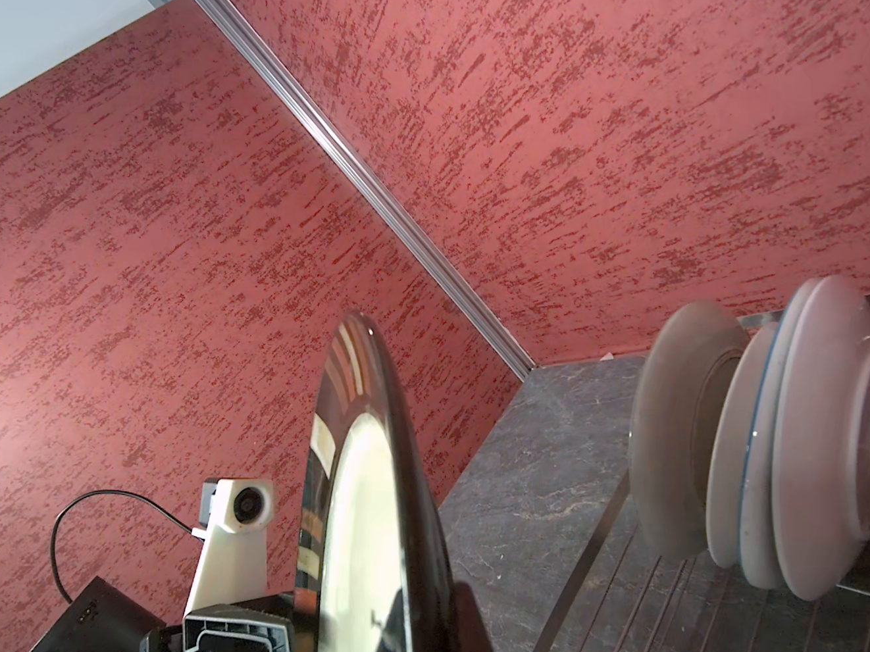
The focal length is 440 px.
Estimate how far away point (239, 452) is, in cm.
76.1
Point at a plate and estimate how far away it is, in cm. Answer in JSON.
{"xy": [690, 366], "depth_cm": 33.0}
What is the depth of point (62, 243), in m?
0.683
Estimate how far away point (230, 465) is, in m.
0.753
